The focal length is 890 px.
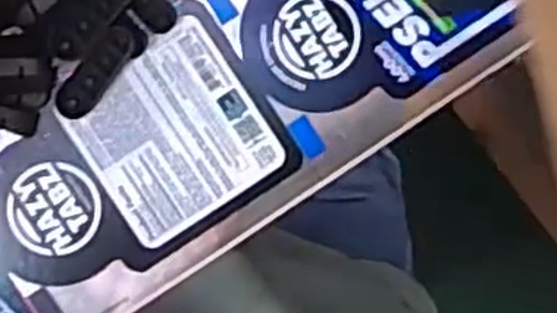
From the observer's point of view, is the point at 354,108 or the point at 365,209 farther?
the point at 365,209

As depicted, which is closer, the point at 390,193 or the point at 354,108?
the point at 354,108

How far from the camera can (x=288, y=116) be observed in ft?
1.37

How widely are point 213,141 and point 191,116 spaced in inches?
0.61

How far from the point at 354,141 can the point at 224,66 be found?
7.1cm

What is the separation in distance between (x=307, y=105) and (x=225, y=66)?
42 mm

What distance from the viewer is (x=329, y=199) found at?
2.104 feet

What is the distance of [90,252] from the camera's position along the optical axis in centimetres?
41.4

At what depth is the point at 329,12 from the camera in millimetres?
416

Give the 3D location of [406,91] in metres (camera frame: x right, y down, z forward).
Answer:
(0.060, -0.031, 0.423)

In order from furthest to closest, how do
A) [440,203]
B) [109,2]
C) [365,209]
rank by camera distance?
[440,203], [365,209], [109,2]

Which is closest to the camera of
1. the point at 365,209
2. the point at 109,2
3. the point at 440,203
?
the point at 109,2

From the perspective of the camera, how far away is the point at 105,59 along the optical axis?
393mm

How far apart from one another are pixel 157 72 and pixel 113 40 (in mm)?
30

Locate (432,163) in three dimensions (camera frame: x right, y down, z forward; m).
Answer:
(0.214, 0.009, 1.269)

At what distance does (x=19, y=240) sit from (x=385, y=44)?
19.3cm

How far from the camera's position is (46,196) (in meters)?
0.41

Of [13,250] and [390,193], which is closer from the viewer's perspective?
[13,250]

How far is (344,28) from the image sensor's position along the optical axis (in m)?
0.42

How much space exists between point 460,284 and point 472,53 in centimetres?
89.9

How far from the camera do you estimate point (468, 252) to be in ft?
4.15

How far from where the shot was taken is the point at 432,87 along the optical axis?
0.42 m

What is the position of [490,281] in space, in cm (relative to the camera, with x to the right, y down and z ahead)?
(28.8, 17.0, 125.6)
